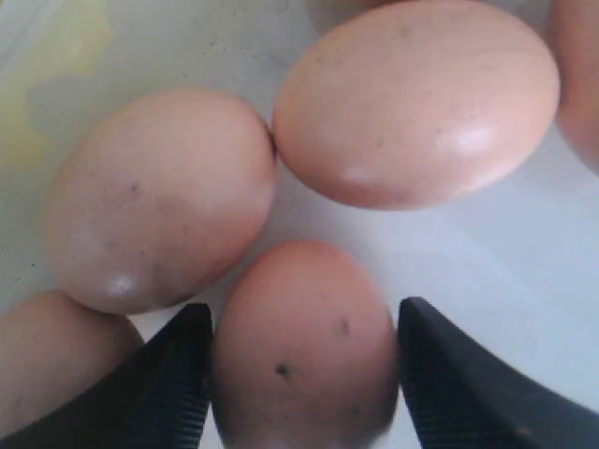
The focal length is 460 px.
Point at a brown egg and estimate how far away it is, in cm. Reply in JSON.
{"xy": [306, 365], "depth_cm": 8.8}
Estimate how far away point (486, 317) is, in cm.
13.3
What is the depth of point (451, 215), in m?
0.13
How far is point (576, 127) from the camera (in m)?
0.10
